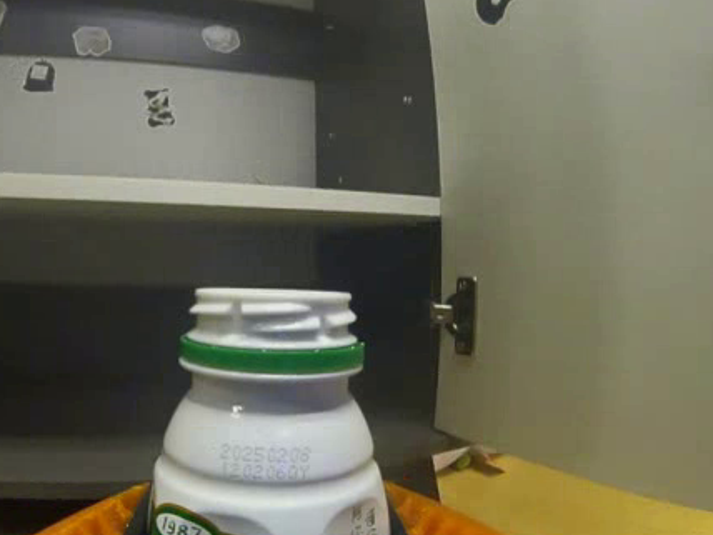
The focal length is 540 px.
<question>Next, the distance between the cabinet at <114, 197> and the wooden table at <618, 527>. Roughly is fine.</question>
<answer>0.56 meters.</answer>
<question>I need to know which of the wooden table at <618, 527> and the cabinet at <114, 197> is farther from the camera.</question>
<answer>The wooden table.</answer>
<question>Does the camera see the surface at <560, 135> at a greater distance than the surface at <403, 137>?</question>
<answer>No.</answer>
<question>How far is the surface at <527, 472> from me, looking through this camera? Roughly is fine.</question>
<answer>0.59 meters.</answer>
<question>If you measured straight from the surface at <378, 430> to the surface at <527, 472> with a ruler, what would you get? Roughly is fine.</question>
<answer>0.30 meters.</answer>
